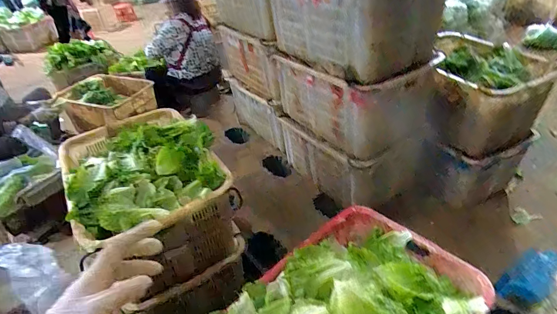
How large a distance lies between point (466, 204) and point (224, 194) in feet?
4.187

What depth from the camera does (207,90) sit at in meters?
2.809

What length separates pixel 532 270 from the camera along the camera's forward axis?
3.706ft

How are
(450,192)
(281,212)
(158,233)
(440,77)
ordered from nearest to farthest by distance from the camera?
(158,233) → (440,77) → (450,192) → (281,212)

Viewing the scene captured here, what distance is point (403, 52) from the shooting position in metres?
1.222

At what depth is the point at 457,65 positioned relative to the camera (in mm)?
1528

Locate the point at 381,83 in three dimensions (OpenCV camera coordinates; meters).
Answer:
(0.377, -0.271, 1.242)

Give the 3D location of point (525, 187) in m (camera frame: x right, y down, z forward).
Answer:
(1.416, 0.177, 1.935)

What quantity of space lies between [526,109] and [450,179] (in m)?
0.427

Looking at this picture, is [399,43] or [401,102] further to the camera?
[401,102]

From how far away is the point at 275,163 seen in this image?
6.312ft

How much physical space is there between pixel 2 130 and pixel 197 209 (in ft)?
5.792

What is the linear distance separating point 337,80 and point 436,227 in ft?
3.268

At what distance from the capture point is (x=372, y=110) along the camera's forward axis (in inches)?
52.48

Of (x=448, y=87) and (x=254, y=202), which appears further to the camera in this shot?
(x=254, y=202)

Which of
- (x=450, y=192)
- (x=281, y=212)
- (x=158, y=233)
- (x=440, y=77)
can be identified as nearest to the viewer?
(x=158, y=233)

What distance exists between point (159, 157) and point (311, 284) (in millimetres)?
649

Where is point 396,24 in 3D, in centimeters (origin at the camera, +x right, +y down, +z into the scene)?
(40.4, -45.4, 115.8)

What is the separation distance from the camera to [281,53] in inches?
59.00

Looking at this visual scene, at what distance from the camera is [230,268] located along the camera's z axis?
123.1 centimetres

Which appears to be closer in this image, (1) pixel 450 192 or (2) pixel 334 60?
(2) pixel 334 60

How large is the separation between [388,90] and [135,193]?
958 millimetres

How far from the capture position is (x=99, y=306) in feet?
1.046
